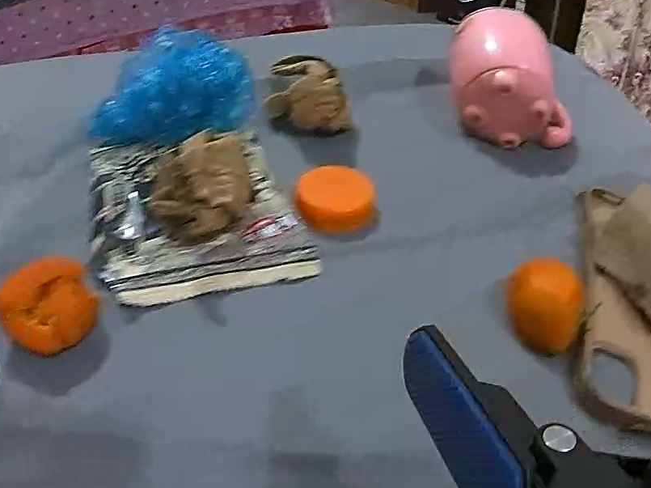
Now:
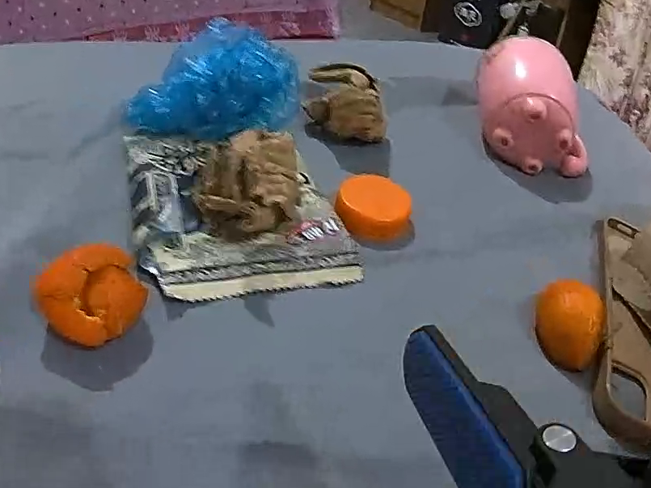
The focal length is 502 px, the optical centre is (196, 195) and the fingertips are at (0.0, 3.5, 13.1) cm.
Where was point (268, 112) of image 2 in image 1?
[222, 112]
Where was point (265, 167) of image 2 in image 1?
[210, 169]
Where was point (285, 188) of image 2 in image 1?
[231, 189]
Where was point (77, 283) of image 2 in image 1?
[30, 296]
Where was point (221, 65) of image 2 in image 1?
[169, 71]
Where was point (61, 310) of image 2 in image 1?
[16, 322]
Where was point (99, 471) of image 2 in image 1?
[58, 472]
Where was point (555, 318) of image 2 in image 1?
[527, 300]
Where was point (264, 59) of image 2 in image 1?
[214, 61]
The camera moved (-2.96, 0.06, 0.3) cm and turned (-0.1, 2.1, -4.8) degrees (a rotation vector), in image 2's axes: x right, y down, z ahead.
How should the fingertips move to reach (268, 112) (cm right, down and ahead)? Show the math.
Same point in image 1: (222, 112)
Lens distortion: small
Without the rotation = (222, 112) rotated by (0.1, -2.1, 4.8) degrees = (210, 113)
Parallax in x = 210 - 268 = -58 px
Pixels from centre = 210 - 196 = 14 px
Depth = (focal length · move right - pixels from centre · move ahead) / parallax = (502 · (-2.96) - 14 · 0.3) / (-58) = (-1485.92 - 4.2) / (-58) = -1490.12 / (-58) = 25.7 cm
Right of the camera = (x - centre x) · depth / focal length = (268 - 196) · 25.7 / 502 = 3.7 cm
Down from the camera = (y - centre y) · depth / focal length = (112 - 195) · 25.7 / 502 = -4.2 cm
Offset = (right, down, depth) - fingertips = (3.7, -4.2, 25.7) - (0.0, 3.5, 13.1) = (3.7, -7.7, 12.6) cm
Between the fingers? no
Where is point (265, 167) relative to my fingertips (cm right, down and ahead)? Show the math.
Same point in image 1: (210, 169)
Lens distortion: small
Without the rotation = (210, 169) rotated by (0.1, -2.1, 4.8) degrees = (194, 169)
Parallax in x = 194 - 265 = -71 px
Pixels from centre = 194 - 196 = -2 px
Depth = (focal length · move right - pixels from centre · move ahead) / parallax = (502 · (-2.96) - (-2) · 0.3) / (-71) = (-1485.92 - (-0.6)) / (-71) = -1485.32 / (-71) = 20.9 cm
Right of the camera = (x - centre x) · depth / focal length = (265 - 196) · 20.9 / 502 = 2.9 cm
Down from the camera = (y - centre y) · depth / focal length = (167 - 195) · 20.9 / 502 = -1.2 cm
Offset = (right, down, depth) - fingertips = (2.9, -1.2, 20.9) - (0.0, 3.5, 13.1) = (2.9, -4.7, 7.8) cm
Between the fingers? no
